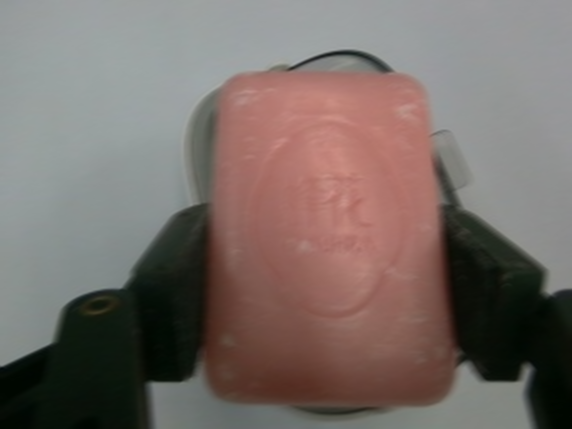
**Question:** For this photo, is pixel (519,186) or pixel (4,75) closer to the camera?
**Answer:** Pixel (519,186).

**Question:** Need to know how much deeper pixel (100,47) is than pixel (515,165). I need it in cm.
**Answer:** Around 4 centimetres.

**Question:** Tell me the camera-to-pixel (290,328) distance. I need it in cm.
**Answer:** Around 7 centimetres.

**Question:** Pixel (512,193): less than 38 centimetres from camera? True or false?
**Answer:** True.

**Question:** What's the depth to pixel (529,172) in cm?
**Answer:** Around 19 centimetres.

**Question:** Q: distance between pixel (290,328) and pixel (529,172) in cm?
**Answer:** Around 17 centimetres.

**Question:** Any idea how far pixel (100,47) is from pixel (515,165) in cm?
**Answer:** Around 24 centimetres.

